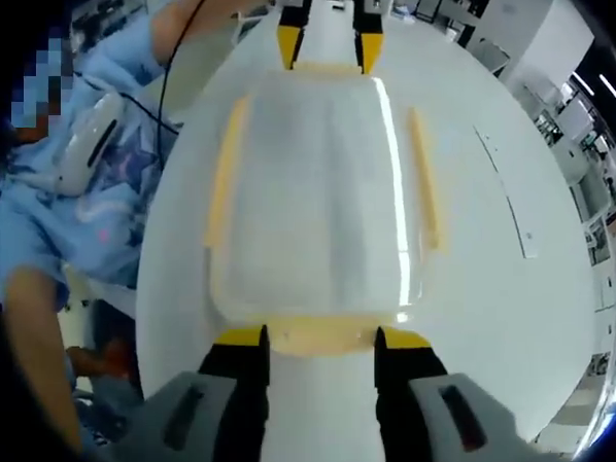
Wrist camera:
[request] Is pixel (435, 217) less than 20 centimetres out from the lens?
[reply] No.
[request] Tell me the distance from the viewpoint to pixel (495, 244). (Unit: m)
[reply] Close to 0.230 metres.
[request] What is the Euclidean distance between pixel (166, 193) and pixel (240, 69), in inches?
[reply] Around 12.7 inches.
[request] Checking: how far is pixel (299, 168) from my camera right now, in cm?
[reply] Depth: 23.7 centimetres.
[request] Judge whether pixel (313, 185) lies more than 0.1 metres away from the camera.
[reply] Yes.
